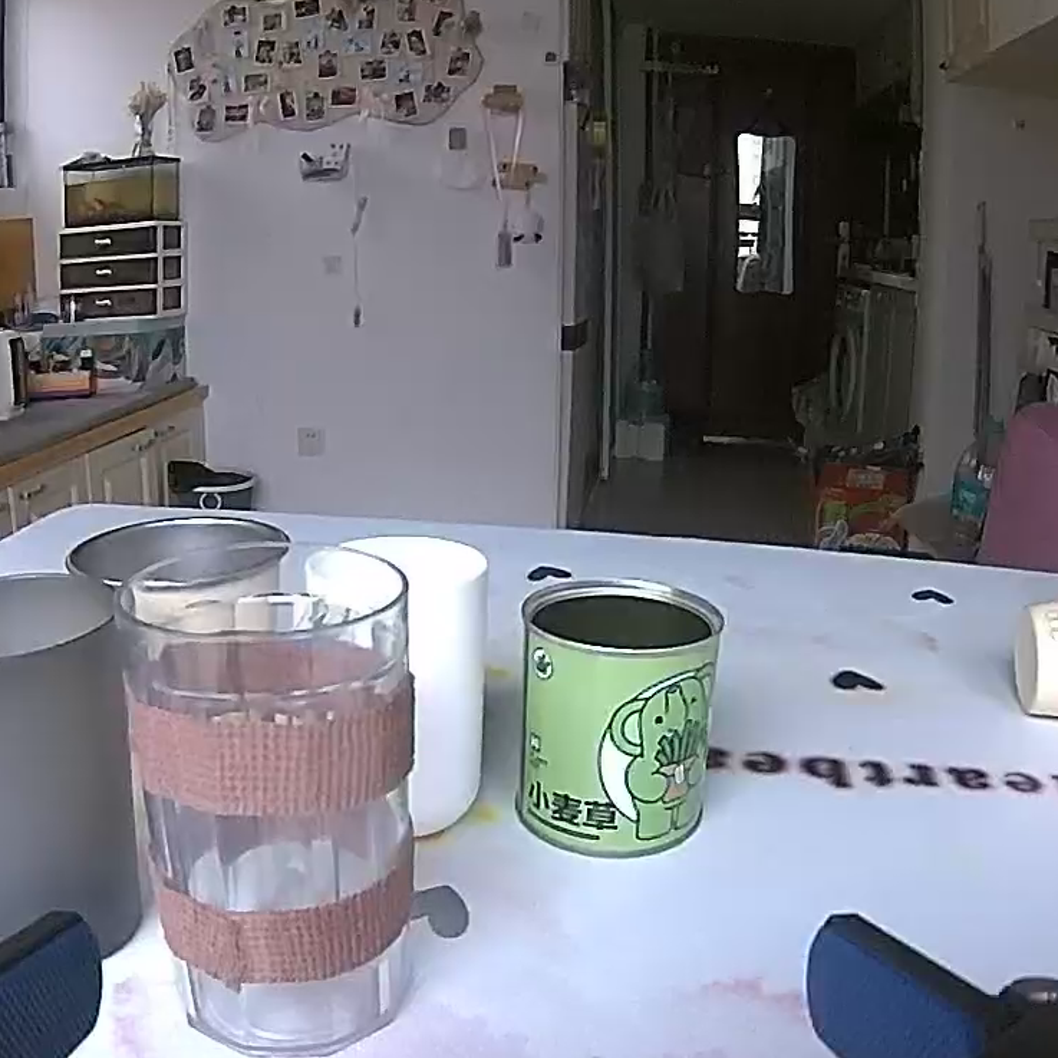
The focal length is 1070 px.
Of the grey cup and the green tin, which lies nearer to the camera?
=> grey cup
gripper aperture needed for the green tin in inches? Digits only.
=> 2.6
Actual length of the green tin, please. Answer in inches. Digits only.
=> 4.1
